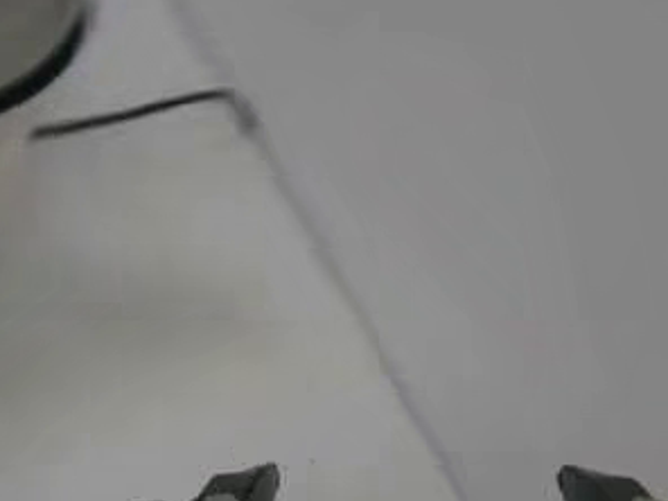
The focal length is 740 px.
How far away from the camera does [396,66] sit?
51.4 cm

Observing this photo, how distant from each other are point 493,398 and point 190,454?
0.21m

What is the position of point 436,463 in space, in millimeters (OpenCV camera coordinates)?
(64, 133, 448)

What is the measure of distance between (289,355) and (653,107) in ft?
0.85

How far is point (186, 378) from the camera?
1.330ft

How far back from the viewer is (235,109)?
50.5 centimetres

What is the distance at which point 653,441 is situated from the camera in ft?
1.39

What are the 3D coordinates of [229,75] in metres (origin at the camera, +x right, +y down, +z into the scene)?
(-0.068, -0.115, 0.509)

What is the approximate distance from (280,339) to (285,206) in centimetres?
9.4

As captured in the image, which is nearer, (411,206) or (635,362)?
(635,362)

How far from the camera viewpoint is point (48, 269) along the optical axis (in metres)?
0.40

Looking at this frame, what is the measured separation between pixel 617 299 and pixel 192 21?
1.075ft

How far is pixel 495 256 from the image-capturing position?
0.52 m

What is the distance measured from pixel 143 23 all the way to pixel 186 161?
92mm

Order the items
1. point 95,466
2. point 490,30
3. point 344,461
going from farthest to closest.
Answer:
point 490,30
point 344,461
point 95,466

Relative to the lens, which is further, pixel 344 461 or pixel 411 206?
pixel 411 206

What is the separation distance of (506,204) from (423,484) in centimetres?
19.5

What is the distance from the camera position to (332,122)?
52.9 centimetres

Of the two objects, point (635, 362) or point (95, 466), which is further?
point (635, 362)

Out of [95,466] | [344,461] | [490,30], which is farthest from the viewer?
[490,30]

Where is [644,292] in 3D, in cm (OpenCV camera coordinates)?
(18.7, 2.5, 43.0)

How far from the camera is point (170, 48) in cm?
48.8

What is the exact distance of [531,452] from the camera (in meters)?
0.48
